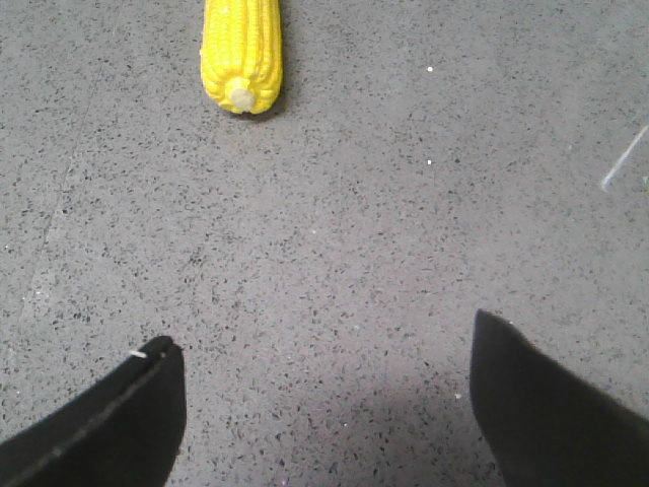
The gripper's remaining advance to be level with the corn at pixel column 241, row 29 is 0.226 metres.
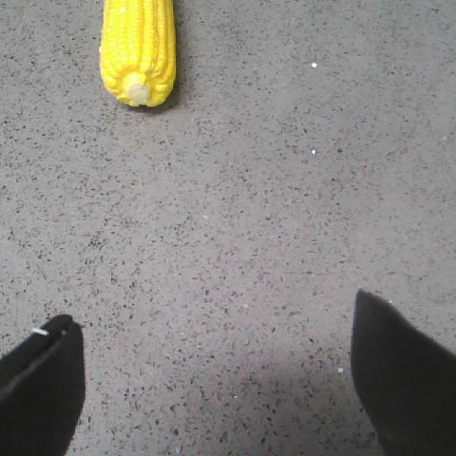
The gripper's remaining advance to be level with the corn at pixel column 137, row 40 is 0.219 metres.
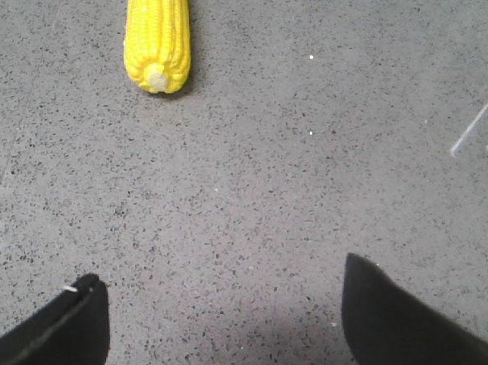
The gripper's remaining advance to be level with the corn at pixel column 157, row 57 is 0.208 metres.
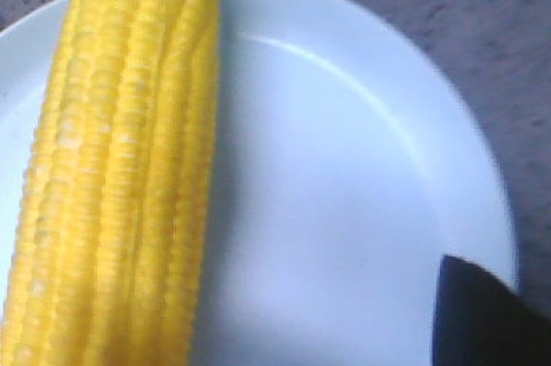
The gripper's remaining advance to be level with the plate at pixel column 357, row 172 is 0.096 metres.
